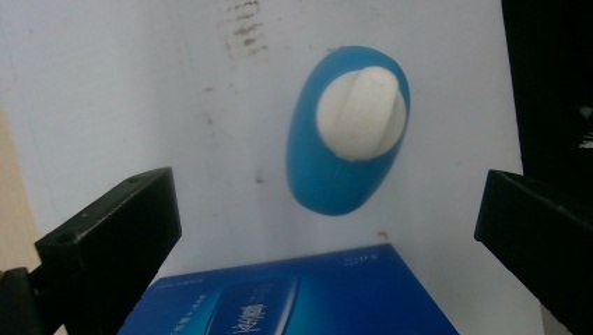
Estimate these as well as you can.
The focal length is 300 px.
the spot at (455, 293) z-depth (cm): 30.5
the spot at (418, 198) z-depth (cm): 29.8
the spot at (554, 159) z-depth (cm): 28.9
